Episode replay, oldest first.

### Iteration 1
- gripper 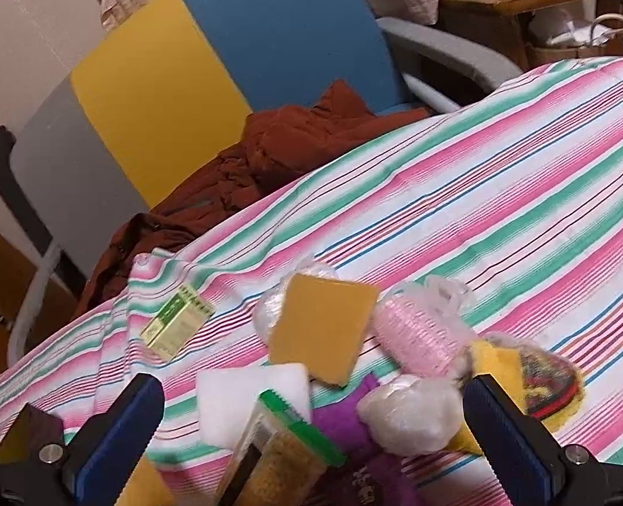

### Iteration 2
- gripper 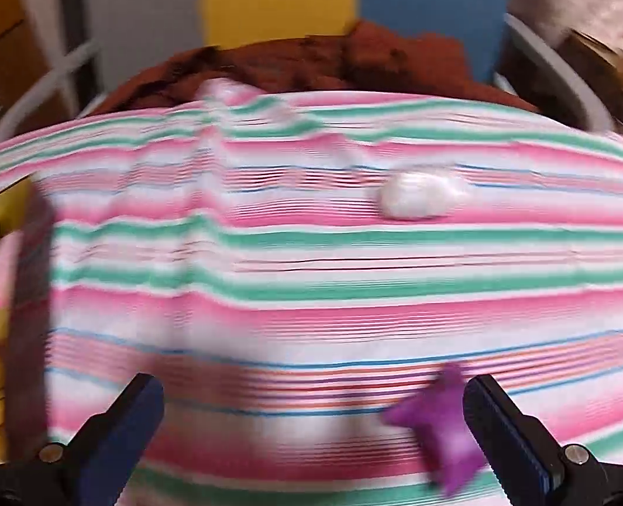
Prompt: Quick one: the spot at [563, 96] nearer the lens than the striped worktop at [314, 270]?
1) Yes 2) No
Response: 2

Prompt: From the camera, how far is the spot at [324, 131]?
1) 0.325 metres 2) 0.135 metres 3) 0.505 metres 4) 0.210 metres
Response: 1

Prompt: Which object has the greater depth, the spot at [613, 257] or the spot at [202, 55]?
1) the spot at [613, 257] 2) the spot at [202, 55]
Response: 2

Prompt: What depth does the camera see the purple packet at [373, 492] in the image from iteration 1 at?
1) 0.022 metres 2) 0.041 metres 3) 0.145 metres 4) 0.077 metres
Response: 3

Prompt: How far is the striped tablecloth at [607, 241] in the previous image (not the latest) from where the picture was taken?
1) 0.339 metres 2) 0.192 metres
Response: 2

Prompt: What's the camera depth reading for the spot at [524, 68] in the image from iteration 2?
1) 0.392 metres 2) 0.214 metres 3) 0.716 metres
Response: 3

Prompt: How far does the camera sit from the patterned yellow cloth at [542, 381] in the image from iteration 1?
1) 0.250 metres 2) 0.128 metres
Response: 2

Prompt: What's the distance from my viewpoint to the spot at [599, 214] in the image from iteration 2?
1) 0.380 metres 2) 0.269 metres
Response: 2

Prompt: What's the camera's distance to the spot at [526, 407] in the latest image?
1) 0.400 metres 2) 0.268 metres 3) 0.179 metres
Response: 3

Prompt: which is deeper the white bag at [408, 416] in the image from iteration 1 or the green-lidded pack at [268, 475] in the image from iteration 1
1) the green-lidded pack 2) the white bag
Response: 1

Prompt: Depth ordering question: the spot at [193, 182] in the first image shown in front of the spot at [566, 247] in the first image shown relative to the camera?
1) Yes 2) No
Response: 2

